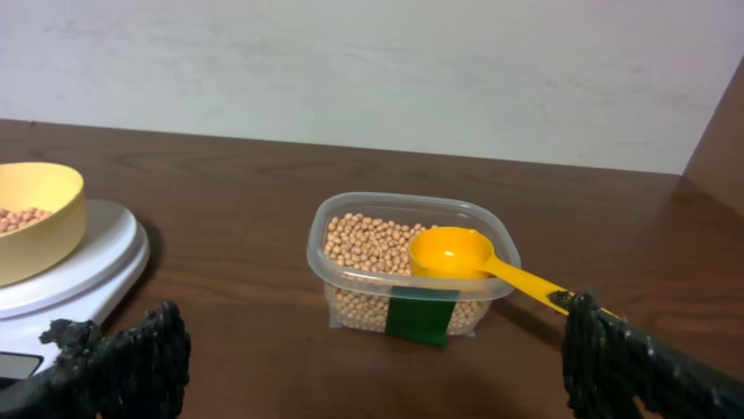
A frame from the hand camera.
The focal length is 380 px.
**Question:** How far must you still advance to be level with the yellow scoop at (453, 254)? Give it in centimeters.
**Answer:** Roughly 20 cm

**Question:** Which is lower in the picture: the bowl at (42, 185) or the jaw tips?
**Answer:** The jaw tips

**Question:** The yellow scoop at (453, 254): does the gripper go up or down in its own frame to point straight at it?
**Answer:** Down

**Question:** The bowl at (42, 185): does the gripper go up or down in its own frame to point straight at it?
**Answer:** Down

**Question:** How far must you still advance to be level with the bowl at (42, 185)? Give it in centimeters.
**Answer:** Roughly 22 cm

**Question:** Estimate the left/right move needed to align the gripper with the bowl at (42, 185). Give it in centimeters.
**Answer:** Left: 28 cm

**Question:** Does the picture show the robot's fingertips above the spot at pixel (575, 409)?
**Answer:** Yes

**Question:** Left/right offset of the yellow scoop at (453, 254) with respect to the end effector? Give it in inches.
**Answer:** Right: 3 in

